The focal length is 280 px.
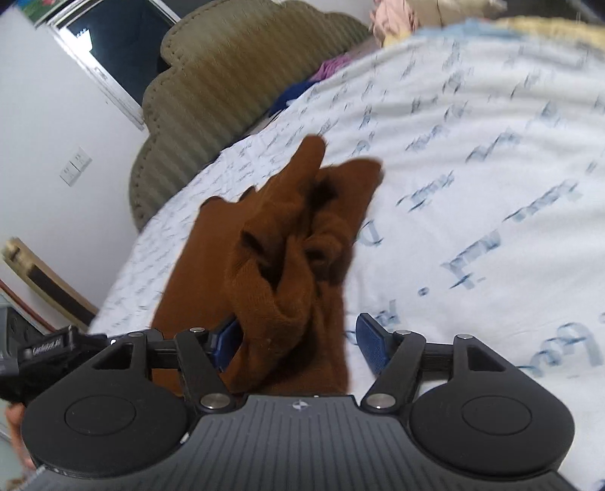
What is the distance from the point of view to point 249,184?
44.6cm

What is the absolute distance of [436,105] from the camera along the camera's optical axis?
8.25 inches

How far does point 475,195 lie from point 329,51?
1.858 metres

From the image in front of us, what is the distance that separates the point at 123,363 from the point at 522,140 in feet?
0.769

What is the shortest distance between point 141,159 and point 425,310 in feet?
4.400

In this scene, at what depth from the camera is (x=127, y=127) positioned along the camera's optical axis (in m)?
1.078

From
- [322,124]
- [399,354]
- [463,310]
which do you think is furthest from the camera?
[322,124]

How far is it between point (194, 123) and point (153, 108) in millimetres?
223

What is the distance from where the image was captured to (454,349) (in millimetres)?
76

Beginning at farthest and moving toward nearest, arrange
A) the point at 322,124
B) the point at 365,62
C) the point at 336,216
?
the point at 365,62
the point at 322,124
the point at 336,216

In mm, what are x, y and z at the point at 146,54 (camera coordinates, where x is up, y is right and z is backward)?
(1055, -813, -1059)

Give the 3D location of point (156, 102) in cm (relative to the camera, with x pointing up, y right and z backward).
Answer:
(71.2, -67.5, -107.5)

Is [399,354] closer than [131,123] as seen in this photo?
Yes

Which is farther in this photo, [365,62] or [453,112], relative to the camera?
[365,62]

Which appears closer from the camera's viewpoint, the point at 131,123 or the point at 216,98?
the point at 131,123

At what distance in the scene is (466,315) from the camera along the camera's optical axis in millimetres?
106

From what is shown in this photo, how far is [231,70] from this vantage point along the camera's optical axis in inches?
47.95

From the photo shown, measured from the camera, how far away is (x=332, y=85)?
1.667 feet

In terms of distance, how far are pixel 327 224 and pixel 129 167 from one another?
4.271 ft

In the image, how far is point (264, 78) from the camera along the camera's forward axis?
1.320 meters

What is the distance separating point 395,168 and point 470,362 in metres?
0.172

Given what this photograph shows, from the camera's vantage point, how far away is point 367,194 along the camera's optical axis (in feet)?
0.668

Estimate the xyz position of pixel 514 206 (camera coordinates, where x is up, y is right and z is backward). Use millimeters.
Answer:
(24, 113, -114)
